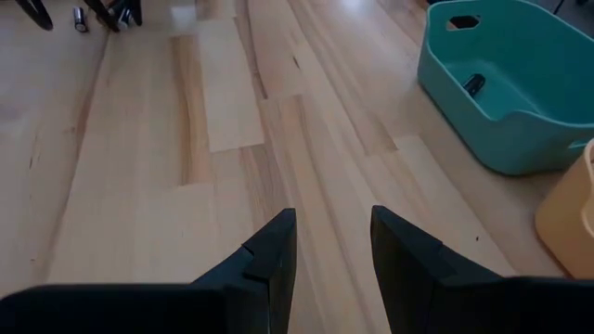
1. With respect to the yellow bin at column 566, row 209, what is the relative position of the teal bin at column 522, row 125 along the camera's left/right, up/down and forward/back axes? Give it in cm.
0.9 cm left, 4.6 cm up and 1.8 cm forward
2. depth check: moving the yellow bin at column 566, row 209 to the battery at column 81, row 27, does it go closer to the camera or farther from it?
farther
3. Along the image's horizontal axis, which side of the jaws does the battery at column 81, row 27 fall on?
left
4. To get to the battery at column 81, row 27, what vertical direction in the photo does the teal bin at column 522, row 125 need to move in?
up
